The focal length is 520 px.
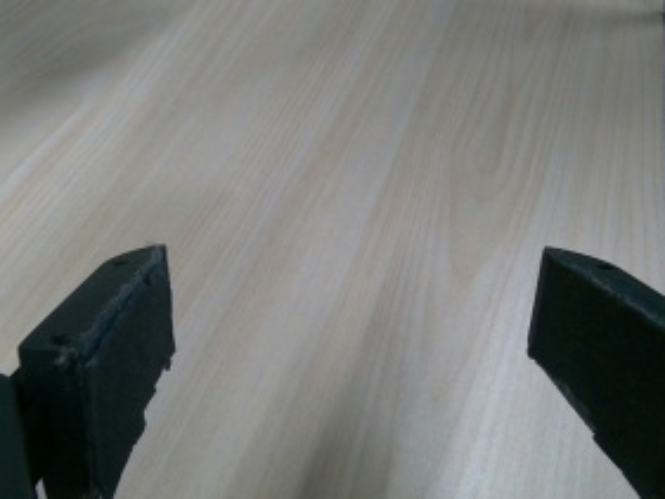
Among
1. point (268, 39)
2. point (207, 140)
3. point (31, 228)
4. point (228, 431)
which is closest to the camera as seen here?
point (228, 431)

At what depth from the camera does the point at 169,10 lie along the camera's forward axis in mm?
236

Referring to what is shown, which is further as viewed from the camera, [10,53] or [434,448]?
[10,53]

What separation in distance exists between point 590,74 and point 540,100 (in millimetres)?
37

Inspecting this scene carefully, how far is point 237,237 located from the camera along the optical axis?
0.576 ft

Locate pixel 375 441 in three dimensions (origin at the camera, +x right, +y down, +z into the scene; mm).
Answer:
(12, 54, 146)

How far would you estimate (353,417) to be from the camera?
14.9 centimetres

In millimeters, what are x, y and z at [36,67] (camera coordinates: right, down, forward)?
(-124, -76, 207)

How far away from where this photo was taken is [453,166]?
0.21 m

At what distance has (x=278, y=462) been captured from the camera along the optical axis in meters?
0.14

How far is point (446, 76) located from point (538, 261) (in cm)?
9.8

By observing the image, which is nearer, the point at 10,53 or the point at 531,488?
the point at 531,488

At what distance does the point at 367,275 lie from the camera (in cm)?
17.4

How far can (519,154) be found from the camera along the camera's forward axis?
214mm

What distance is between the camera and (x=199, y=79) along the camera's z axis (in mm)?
215

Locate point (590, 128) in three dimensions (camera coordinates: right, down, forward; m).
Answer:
(0.112, -0.053, 0.228)

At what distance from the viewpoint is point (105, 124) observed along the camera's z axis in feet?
0.64

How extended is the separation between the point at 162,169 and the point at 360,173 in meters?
0.07

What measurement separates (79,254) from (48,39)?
0.12 meters

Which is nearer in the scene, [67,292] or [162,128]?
[67,292]

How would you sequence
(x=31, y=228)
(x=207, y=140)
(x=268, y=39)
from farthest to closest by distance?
(x=268, y=39) → (x=207, y=140) → (x=31, y=228)

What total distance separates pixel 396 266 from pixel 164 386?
0.277ft

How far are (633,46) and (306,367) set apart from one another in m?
0.24
